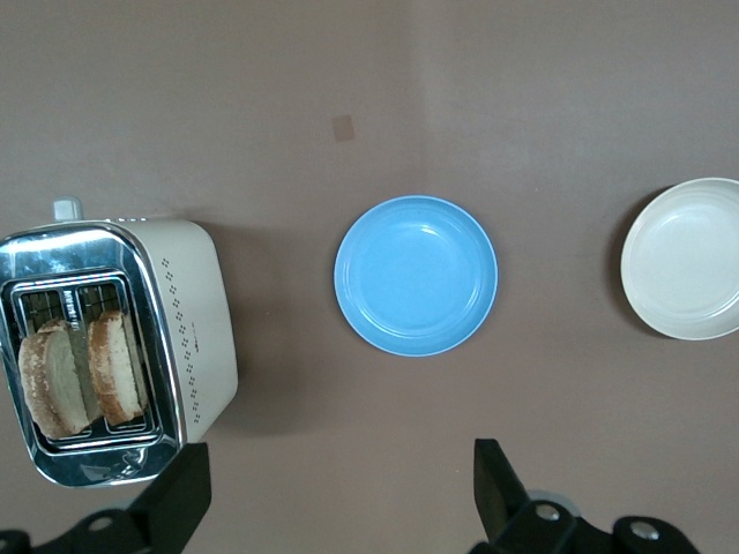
Input: How much more must the gripper move forward for its fingers to be level with the bread slice near column 111, row 346? In cm, please. Format: JSON
Output: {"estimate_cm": 20.8}
Input: How far to the side of the end effector does the plate near column 417, row 266 lie? In cm, please. Format: JSON Count right as positive.
Output: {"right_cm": 6.5}
Input: lateral offset of the bread slice near column 111, row 346 from the gripper fingers? In cm, please. Format: JSON Positive means right.
Output: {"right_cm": -21.0}
Input: Say whether the toaster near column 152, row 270 is left of the gripper. Format: JSON
Output: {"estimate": true}
Input: Tell me how far into the scene the toaster sits, measured from the camera. In cm, please. Format: JSON
Output: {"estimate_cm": 40.0}
Input: Give the along-axis distance from the fingertip plane to the plate near column 417, row 266. In cm, please. Format: JSON
Output: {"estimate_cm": 40.1}
Input: in the cam frame, jaws up or down toward the plate near column 417, row 266
Format: JSON
Output: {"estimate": "up"}
